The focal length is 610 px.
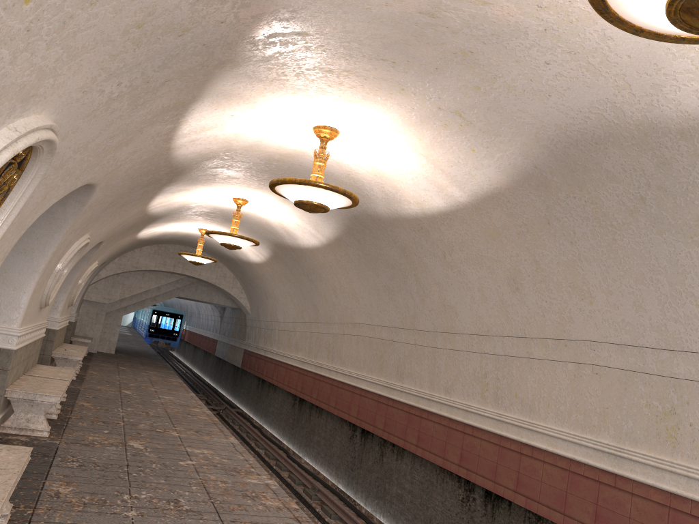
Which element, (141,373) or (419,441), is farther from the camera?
(141,373)

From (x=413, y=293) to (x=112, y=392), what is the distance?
6.55m

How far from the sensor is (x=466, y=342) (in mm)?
8215

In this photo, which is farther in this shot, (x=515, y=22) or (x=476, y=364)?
(x=476, y=364)

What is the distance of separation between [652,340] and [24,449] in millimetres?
5258

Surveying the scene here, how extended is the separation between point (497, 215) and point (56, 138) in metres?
4.56

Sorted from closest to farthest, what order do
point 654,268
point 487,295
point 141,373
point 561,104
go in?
1. point 561,104
2. point 654,268
3. point 487,295
4. point 141,373

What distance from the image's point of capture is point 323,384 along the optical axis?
43.9ft

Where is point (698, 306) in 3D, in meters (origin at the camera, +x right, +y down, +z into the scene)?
(2.81, 0.35, 4.87)

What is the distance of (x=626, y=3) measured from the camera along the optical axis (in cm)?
238

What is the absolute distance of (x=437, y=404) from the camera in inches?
346

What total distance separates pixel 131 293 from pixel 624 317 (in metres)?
17.7

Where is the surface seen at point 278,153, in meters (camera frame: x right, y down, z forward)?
(-0.93, -1.42, 7.93)

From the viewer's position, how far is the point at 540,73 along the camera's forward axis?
450 centimetres

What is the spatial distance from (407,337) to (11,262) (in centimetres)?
576

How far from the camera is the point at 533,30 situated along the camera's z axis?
161 inches

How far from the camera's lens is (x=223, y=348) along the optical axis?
2518cm

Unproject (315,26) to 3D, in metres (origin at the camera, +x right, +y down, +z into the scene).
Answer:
(-0.24, -1.65, 4.25)

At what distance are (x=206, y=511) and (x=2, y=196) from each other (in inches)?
133

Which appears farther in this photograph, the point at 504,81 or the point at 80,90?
the point at 504,81

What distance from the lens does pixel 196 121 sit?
5.96 m

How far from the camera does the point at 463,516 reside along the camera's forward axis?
7.86m

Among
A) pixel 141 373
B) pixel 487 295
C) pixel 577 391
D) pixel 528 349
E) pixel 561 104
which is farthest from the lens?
pixel 141 373
